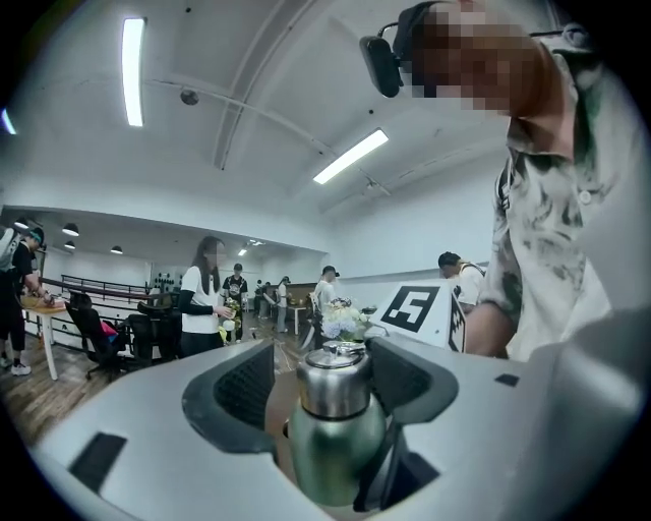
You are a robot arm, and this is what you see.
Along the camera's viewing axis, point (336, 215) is 4.33 metres out.
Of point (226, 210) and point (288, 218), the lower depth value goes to point (226, 210).
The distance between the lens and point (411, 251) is 2.74 metres.
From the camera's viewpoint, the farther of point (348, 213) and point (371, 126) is point (348, 213).
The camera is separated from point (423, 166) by 2.14 metres.
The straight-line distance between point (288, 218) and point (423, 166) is 2.98 metres.
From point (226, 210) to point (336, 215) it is 2.84 metres.
